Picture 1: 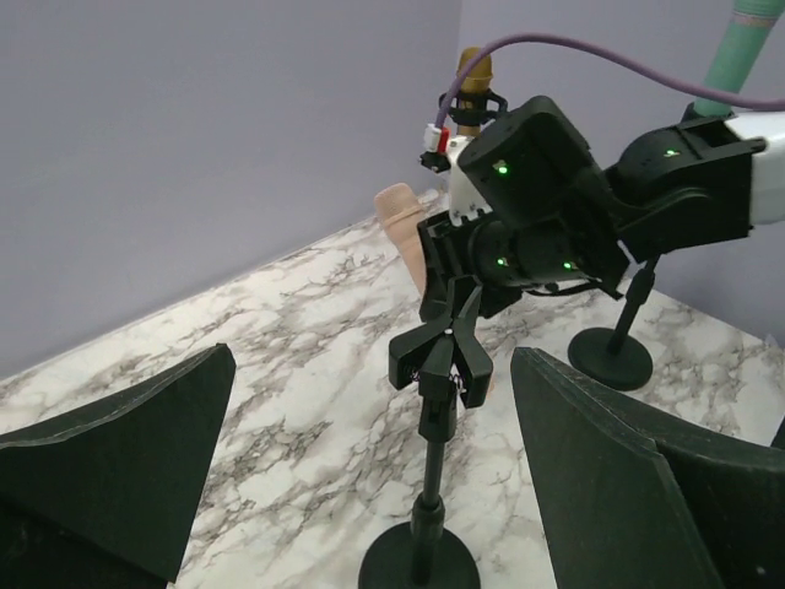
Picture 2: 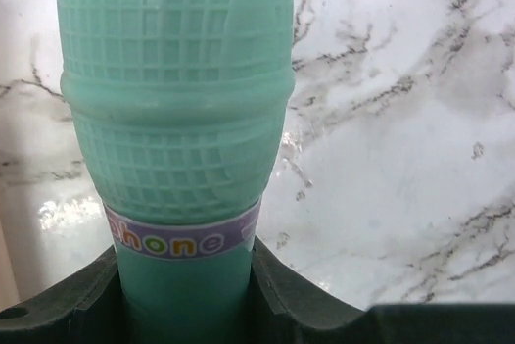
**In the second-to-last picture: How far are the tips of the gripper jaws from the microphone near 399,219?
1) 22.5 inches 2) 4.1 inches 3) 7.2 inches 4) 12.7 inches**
4) 12.7 inches

